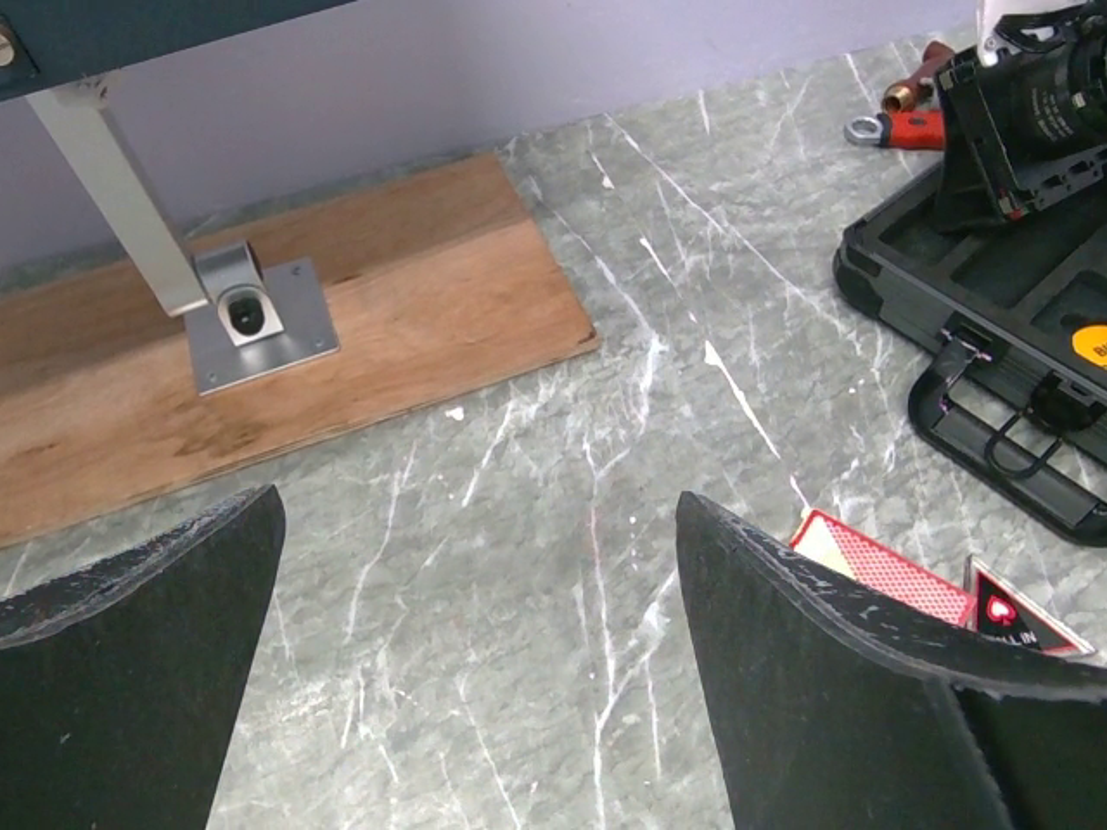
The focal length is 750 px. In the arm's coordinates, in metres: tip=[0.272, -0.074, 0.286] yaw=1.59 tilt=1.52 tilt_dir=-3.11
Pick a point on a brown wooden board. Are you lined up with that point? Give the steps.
Brown wooden board: pixel (89, 431)
Where the gripper would land if it went straight down: (532, 780)
Error right in the image ≈ -0.294 m
Error up in the image ≈ 0.209 m
Image right, in the arm's axes = (cos(yaw), sin(yaw)) = (cos(1.59), sin(1.59)) = (-0.019, 1.000)
Image up, in the arm's axes = (-sin(yaw), cos(yaw)) = (-1.000, -0.019)
Move = error right × image right + error up × image up = -0.294 × (-0.019, 1.000) + 0.209 × (-1.000, -0.019) = (-0.203, -0.298) m
Goal = tip + move = (0.272, -0.074) + (-0.203, -0.298) = (0.069, -0.372) m
Length of the move = √((-0.203)² + (-0.298)²) = 0.361 m
Lined up (within 0.02 m)? 0.361 ≥ 0.02, so no
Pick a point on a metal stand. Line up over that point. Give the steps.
Metal stand: pixel (256, 312)
Where the gripper would land if it went straight down: (532, 780)
Error right in the image ≈ -0.179 m
Error up in the image ≈ 0.274 m
Image right, in the arm's axes = (cos(yaw), sin(yaw)) = (cos(1.59), sin(1.59)) = (-0.019, 1.000)
Image up, in the arm's axes = (-sin(yaw), cos(yaw)) = (-1.000, -0.019)
Move = error right × image right + error up × image up = -0.179 × (-0.019, 1.000) + 0.274 × (-1.000, -0.019) = (-0.271, -0.184) m
Goal = tip + move = (0.272, -0.074) + (-0.271, -0.184) = (0.001, -0.258) m
Length of the move = √((-0.271)² + (-0.184)²) = 0.328 m
Lined up to begin with (within 0.02 m)? 0.328 ≥ 0.02, so no
